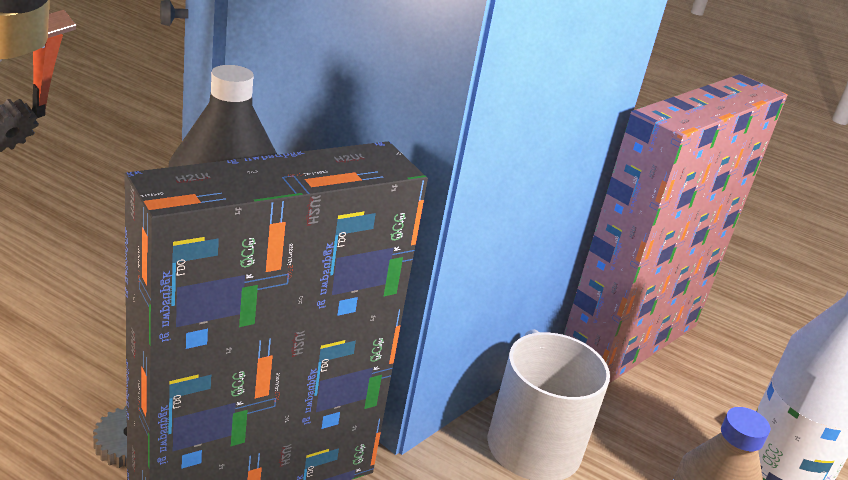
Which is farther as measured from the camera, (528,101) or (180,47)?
(180,47)

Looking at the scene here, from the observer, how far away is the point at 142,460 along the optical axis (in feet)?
2.23

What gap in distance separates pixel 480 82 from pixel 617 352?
1.281 ft

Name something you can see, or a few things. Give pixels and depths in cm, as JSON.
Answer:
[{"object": "mug", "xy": [541, 418], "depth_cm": 79.0}]

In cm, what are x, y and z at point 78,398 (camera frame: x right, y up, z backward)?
(-30.0, -13.8, -82.1)

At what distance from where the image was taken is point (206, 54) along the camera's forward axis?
85.4cm

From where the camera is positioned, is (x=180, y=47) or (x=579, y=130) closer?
(x=579, y=130)

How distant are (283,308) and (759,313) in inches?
26.66

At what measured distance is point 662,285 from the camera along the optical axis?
3.041 feet

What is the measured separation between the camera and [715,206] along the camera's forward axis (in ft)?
3.04

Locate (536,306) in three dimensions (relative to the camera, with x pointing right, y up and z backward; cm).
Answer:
(10.6, -6.3, -89.4)

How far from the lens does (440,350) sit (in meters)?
0.79

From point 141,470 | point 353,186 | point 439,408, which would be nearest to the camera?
point 353,186

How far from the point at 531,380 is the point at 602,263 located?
128 mm

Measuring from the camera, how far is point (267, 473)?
0.73 meters

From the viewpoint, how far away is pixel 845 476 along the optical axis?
0.90 meters

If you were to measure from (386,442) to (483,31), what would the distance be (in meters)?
0.38

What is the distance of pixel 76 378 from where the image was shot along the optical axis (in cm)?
84.1
